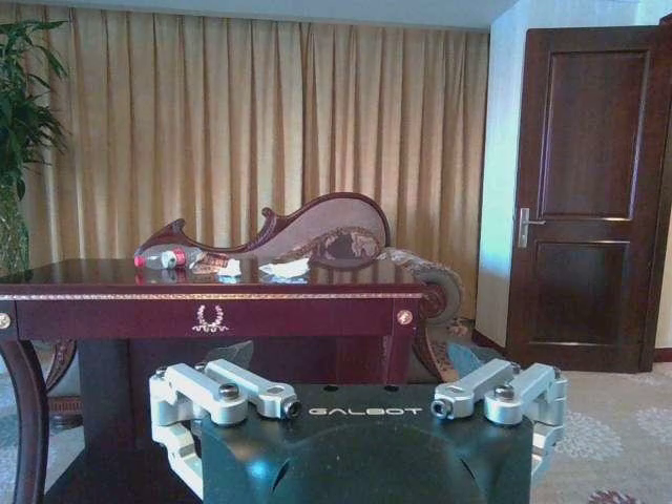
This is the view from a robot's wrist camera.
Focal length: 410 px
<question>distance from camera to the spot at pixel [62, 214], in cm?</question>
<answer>303.6 cm.</answer>
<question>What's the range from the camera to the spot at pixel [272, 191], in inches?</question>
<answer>125.4 in.</answer>
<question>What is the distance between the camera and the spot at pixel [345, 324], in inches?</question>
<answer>45.1 in.</answer>
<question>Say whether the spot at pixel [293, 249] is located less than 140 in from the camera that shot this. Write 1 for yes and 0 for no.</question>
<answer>1</answer>
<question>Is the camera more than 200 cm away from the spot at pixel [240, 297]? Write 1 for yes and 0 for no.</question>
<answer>0</answer>
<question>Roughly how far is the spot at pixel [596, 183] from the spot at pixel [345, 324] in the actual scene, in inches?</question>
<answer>80.7 in.</answer>
